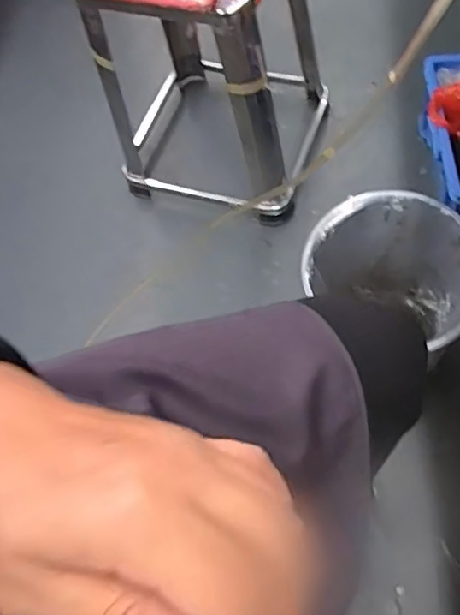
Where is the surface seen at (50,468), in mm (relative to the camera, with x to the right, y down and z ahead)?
(-54, 49, 203)

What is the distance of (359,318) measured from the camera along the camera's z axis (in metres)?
0.55

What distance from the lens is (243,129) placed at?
3.995 ft

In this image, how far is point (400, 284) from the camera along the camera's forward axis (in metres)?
1.11

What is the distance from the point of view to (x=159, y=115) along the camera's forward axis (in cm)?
144.3

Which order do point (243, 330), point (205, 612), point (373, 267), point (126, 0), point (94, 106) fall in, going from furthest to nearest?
1. point (94, 106)
2. point (373, 267)
3. point (126, 0)
4. point (243, 330)
5. point (205, 612)

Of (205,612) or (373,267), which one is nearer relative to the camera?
(205,612)

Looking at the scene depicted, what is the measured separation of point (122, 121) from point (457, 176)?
0.74 metres

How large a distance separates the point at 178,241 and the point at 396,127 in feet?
1.87

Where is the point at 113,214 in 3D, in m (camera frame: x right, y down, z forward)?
(-0.275, -0.232, 1.506)

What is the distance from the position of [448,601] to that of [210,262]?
0.83 meters

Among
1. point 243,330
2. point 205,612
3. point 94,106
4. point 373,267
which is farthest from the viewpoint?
point 94,106

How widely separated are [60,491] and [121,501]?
1.9cm

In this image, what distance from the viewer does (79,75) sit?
167.9 centimetres

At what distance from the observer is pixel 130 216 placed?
145.3 centimetres

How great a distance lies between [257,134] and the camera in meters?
1.38

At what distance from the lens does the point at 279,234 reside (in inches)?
51.61

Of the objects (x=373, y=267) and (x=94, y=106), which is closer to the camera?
(x=373, y=267)

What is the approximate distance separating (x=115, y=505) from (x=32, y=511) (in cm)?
2.4

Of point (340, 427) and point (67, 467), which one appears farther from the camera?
point (340, 427)

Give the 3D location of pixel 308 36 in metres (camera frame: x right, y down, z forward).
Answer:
(0.164, -0.566, 1.204)

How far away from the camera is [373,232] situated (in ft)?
3.22
